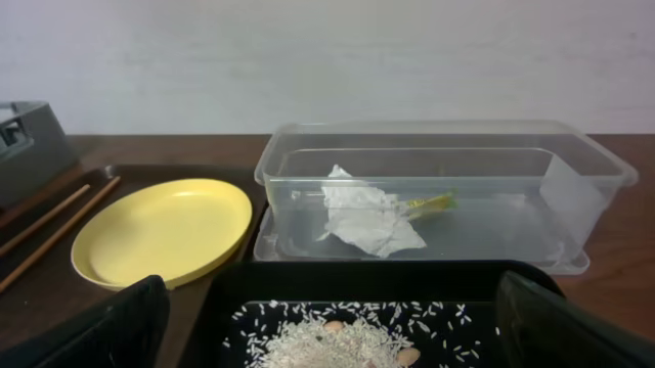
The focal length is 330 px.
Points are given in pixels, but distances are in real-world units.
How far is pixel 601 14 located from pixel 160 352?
68.5 cm

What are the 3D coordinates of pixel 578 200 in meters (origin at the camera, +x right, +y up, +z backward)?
(0.245, -0.018, -0.317)

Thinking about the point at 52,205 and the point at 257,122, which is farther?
the point at 257,122

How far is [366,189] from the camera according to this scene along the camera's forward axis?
297mm

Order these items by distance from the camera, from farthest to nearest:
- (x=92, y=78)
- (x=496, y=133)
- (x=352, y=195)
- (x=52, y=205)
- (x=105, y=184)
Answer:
(x=92, y=78) > (x=105, y=184) > (x=52, y=205) > (x=496, y=133) > (x=352, y=195)

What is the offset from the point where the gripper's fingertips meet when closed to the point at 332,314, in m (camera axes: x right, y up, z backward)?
(0.007, -0.075, -0.182)

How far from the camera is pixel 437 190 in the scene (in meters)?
0.318

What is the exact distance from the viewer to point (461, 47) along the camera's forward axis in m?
0.516

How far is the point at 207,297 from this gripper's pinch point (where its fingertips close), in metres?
0.196

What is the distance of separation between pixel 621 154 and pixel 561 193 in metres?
0.258

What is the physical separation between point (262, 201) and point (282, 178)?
0.134 metres

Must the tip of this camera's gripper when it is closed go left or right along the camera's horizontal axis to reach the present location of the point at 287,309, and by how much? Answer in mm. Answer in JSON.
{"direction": "left", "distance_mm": 32}

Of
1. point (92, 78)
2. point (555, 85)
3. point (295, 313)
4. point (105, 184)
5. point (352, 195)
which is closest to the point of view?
point (295, 313)

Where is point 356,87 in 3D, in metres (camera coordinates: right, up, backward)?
(0.054, 0.161, -0.562)

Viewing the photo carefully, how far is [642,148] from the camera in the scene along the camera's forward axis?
1.670 ft

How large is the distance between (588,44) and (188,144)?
0.668 metres

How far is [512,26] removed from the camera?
49.5 cm

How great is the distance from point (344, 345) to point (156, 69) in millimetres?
557

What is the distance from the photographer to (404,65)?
1.765ft

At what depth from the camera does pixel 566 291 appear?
0.944ft

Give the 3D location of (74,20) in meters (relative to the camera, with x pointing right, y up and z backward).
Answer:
(-0.422, 0.273, -0.555)

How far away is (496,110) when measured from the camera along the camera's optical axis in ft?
1.831

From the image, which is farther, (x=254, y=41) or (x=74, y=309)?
(x=254, y=41)

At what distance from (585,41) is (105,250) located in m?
0.704

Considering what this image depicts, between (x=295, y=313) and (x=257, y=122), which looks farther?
(x=257, y=122)

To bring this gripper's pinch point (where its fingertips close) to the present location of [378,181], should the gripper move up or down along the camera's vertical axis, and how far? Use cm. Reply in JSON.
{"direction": "up", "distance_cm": 3.6}

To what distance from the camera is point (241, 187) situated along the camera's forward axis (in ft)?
1.473
